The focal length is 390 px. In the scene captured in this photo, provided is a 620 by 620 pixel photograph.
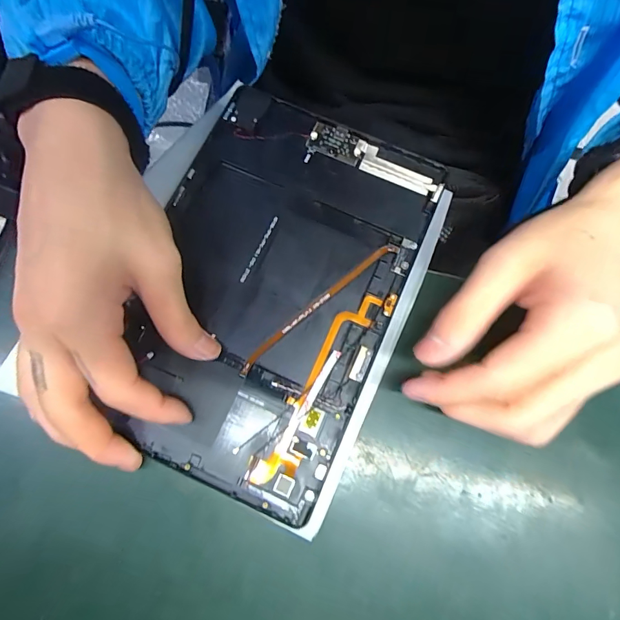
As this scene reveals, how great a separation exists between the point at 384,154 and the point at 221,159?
10.9 centimetres

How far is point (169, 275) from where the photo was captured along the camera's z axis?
19.5 centimetres

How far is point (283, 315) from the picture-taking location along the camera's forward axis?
0.233 metres

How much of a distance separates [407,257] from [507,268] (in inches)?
2.72

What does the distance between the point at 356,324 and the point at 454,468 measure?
9.7 cm

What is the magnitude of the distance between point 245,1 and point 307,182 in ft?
0.390

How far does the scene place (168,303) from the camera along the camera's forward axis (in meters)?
0.198

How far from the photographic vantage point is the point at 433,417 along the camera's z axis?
22.5 centimetres

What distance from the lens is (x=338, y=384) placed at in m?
0.223

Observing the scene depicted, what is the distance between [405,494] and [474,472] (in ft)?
0.133

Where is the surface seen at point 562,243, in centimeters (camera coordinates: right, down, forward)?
(11.6, -3.1, 17.8)

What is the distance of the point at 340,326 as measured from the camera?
0.232 m

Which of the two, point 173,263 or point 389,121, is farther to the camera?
point 389,121

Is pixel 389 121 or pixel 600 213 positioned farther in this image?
pixel 389 121

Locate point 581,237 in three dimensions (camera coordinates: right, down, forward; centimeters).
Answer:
(12.5, -3.3, 17.8)

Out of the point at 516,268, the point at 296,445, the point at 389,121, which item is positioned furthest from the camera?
the point at 389,121

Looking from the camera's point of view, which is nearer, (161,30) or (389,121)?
(161,30)

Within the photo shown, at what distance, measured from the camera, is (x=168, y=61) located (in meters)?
0.226

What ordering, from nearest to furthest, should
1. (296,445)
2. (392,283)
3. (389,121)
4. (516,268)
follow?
(516,268) < (296,445) < (392,283) < (389,121)

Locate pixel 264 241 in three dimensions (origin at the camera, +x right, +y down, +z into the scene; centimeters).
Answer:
(-2.9, -4.3, 24.4)

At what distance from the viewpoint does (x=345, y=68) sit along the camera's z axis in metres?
0.318

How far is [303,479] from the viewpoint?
0.686 ft

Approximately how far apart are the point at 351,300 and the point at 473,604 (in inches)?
6.89
